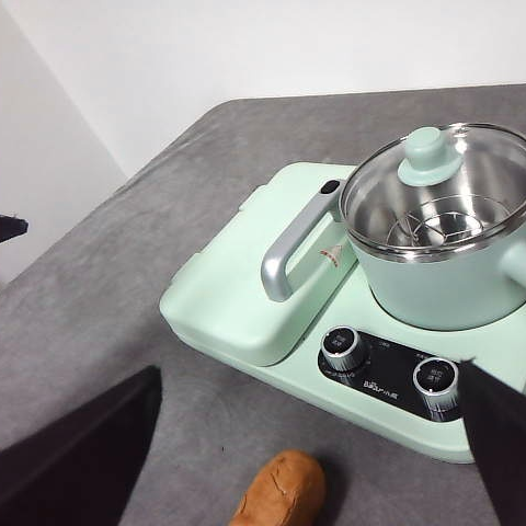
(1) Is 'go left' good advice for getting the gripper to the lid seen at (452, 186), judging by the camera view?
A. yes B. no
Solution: B.
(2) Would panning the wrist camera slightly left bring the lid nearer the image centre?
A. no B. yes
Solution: A.
